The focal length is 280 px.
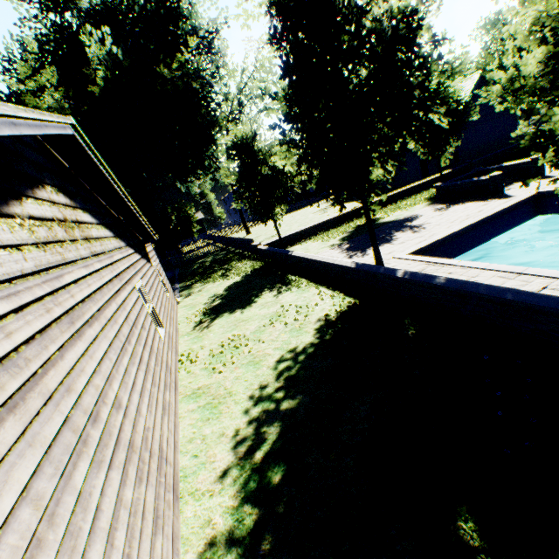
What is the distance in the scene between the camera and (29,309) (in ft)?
8.16

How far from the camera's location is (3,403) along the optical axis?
182 centimetres

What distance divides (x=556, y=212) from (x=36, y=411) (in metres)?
17.1

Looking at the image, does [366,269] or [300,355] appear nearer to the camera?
[300,355]

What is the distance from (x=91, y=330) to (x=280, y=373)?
3.70m

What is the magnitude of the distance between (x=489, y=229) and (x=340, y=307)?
27.2 ft

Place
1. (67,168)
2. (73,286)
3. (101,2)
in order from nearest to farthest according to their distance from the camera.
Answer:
1. (73,286)
2. (67,168)
3. (101,2)

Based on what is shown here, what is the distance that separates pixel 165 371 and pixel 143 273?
12.2ft

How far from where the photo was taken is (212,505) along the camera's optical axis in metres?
3.72

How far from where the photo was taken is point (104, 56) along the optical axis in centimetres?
2505

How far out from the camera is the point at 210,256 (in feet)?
96.0

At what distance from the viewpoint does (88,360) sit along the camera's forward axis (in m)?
3.12

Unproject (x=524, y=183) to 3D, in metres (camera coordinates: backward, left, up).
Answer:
(-4.48, -3.93, 1.53)

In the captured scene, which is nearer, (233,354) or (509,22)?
(233,354)

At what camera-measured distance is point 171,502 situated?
3.64 m

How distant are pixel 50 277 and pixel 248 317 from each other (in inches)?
268

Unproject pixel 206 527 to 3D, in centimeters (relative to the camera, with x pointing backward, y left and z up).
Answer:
(-348, 91, -308)

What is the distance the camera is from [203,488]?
3.99 m

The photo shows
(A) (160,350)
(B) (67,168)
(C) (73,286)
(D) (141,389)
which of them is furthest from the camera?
(A) (160,350)

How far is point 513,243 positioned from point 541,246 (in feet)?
6.44

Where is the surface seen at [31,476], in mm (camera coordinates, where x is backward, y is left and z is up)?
(-1791, 1592, -1262)

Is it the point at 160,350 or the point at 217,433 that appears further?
the point at 160,350

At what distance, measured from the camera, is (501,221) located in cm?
1168
